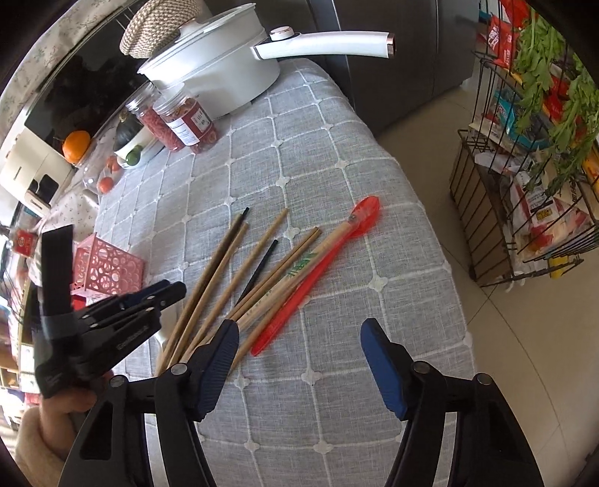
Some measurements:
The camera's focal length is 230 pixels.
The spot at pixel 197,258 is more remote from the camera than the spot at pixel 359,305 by 68 mm.
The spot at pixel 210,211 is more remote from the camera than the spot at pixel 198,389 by 212 mm.
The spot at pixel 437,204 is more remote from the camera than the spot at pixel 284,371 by 308 mm.
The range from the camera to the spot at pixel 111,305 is 169 mm.
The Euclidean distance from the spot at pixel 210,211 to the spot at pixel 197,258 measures 63 mm.
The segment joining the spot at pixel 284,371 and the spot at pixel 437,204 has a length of 536 mm.
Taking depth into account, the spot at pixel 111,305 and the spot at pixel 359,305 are 239 mm apart.
